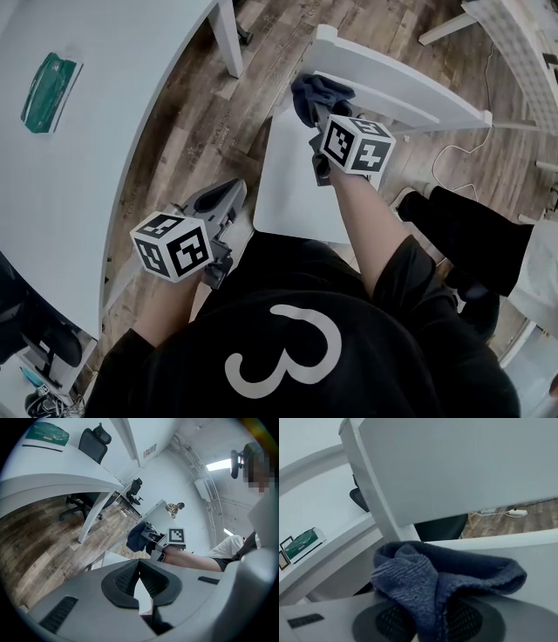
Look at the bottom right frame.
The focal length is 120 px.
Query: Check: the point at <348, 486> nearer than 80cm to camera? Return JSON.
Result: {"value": false}
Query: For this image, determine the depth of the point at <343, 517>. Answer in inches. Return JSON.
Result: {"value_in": 42.8}
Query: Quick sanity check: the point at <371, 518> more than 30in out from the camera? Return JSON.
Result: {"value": false}
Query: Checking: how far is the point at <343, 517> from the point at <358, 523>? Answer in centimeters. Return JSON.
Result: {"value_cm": 99.9}
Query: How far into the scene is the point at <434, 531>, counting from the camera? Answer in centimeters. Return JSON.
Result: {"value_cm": 77.0}
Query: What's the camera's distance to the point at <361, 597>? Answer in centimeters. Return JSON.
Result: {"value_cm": 7.7}
